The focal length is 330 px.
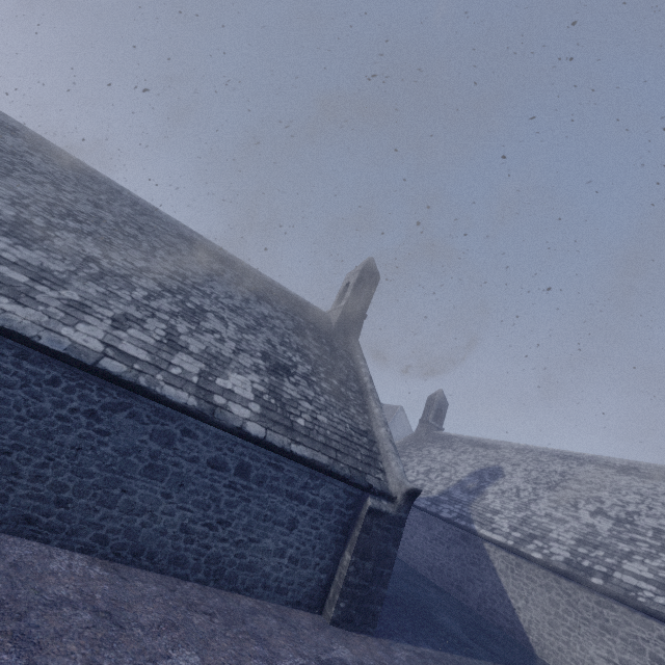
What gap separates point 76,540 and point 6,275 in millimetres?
5092

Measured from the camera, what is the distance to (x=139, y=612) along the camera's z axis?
492 cm

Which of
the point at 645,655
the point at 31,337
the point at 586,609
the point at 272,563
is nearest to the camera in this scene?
the point at 31,337

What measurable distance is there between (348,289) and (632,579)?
48.1 ft

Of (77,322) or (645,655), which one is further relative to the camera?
(645,655)

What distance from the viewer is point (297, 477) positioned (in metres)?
7.64

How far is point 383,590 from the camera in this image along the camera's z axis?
25.5ft

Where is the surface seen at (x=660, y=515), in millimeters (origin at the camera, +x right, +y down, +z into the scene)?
(13148, 7356, 13336)

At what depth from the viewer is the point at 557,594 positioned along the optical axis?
11930 mm

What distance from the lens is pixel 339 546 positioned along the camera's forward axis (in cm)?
782

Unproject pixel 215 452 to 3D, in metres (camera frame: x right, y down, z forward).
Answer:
(-2.44, 2.51, 6.94)

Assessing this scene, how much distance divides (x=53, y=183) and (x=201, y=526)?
1082 centimetres

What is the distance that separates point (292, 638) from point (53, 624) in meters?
3.85

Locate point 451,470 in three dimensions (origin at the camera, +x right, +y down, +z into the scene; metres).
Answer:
(7.77, 8.99, 21.72)

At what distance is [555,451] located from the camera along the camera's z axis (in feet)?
67.2

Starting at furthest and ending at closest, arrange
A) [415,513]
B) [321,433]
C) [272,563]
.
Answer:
[415,513]
[321,433]
[272,563]

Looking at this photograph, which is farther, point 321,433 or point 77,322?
point 321,433

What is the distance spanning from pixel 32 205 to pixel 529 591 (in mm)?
20492

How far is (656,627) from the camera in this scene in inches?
382

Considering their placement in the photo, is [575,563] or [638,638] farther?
[575,563]

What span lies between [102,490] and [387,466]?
6.54 meters

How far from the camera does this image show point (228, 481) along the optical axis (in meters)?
6.96

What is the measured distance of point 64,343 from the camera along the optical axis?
6.05 meters
